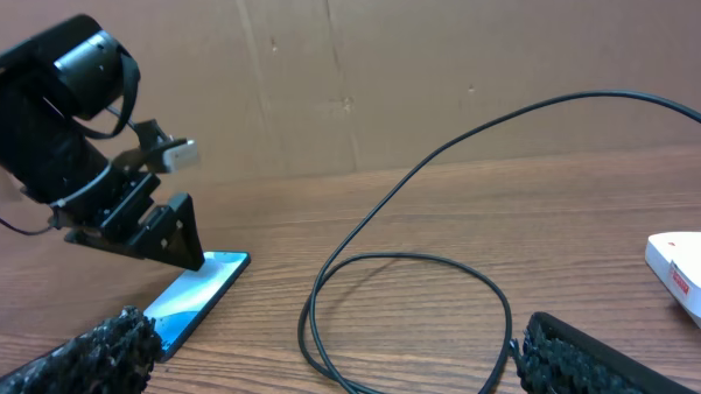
Q: Check whether the distance from the camera to pixel [547, 222] is below 30 cm.
A: No
B: Yes
A: A
Q: What's the 3D distance pixel [441, 340] to pixel [113, 296]?
A: 39 cm
B: 84 cm
A: A
Q: Along the viewing direction, how far away is pixel [5, 198]?
A: 46 cm
B: 90 cm
A: B
